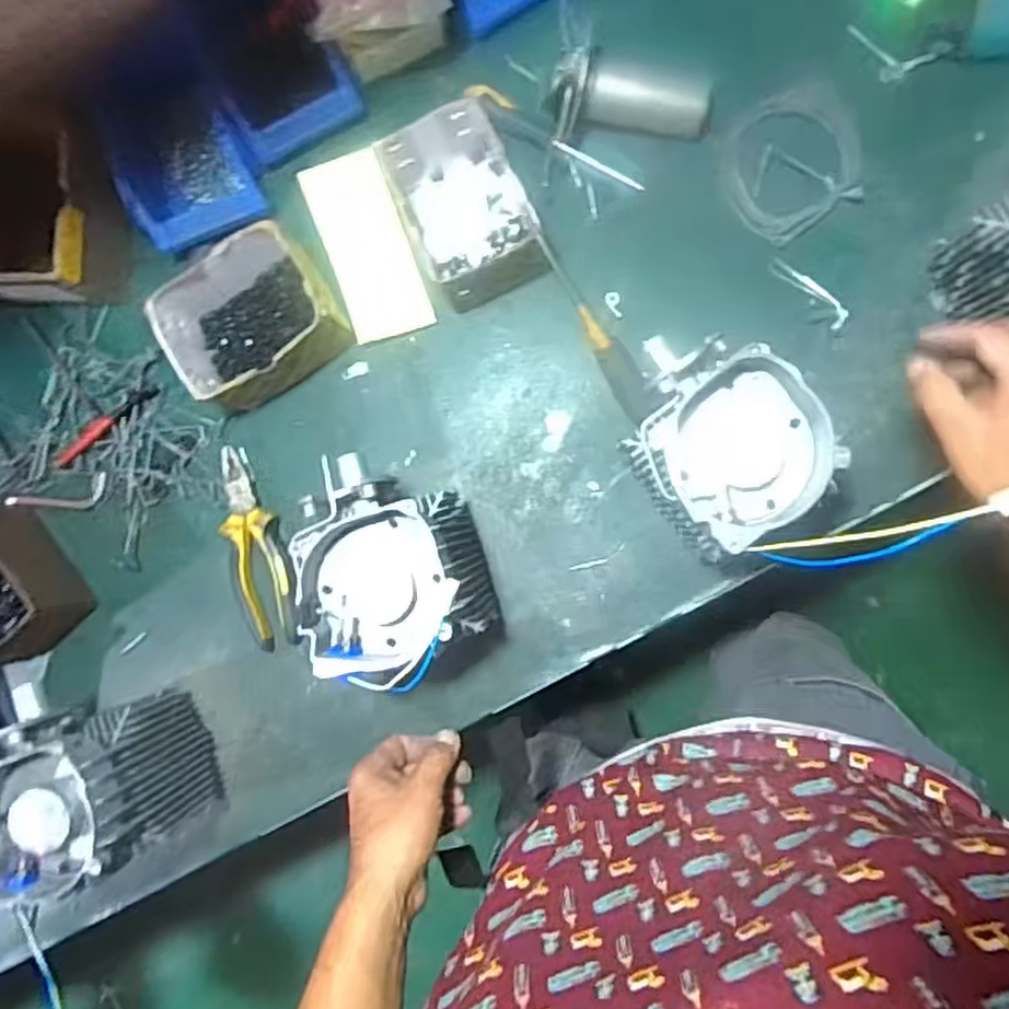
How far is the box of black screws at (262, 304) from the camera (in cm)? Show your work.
Edge pixels: (173, 371), (319, 272)
Actual size across the line of sight ≈ 16.9 cm
Size in pixels = √((319 − 173)² + (371 − 272)²) = 176 px
Focal length ≈ 780 px
Depth = focal length × actual size / size in pixels = 780 × 16.9 / 176 = 74.9 cm
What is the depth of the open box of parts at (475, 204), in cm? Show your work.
Edge pixels: (419, 118), (503, 295)
Actual size across the line of sight ≈ 18.1 cm
Size in pixels = √((503 − 419)² + (295 − 118)²) = 196 px
Depth = focal length × actual size / size in pixels = 780 × 18.1 / 196 = 72.0 cm
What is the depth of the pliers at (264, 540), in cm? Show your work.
Edge pixels: (226, 445), (290, 643)
Actual size across the line of sight ≈ 20.8 cm
Size in pixels = √((290 − 226)² + (643 − 445)²) = 208 px
Depth = focal length × actual size / size in pixels = 780 × 20.8 / 208 = 78.0 cm
